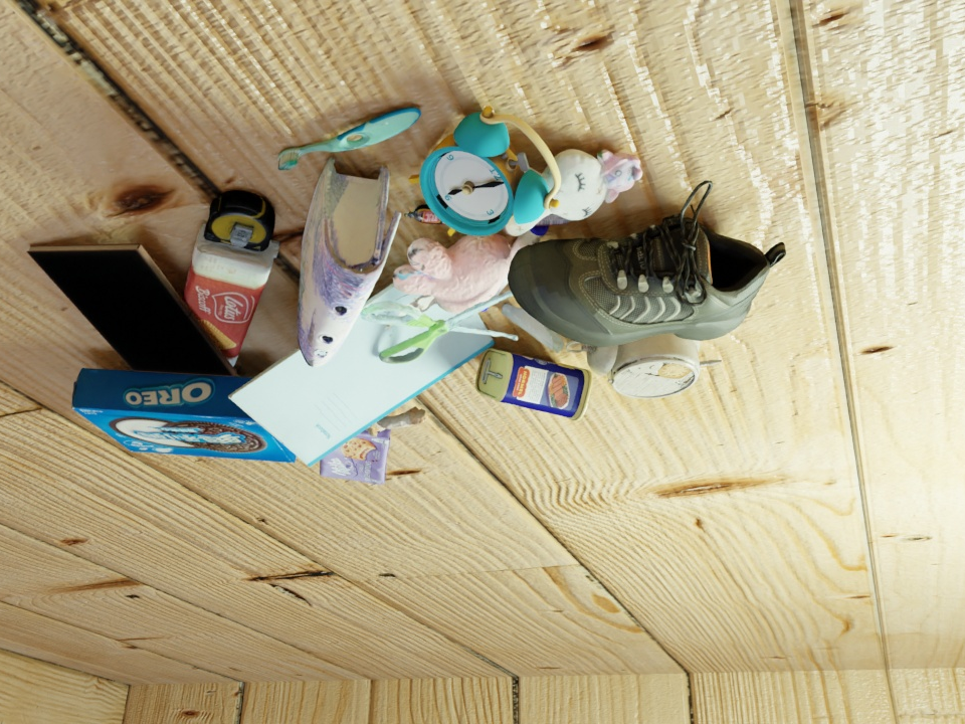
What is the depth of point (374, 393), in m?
0.962
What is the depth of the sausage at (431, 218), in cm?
81.8
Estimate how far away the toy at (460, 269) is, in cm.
86.2
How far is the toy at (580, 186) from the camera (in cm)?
76.5
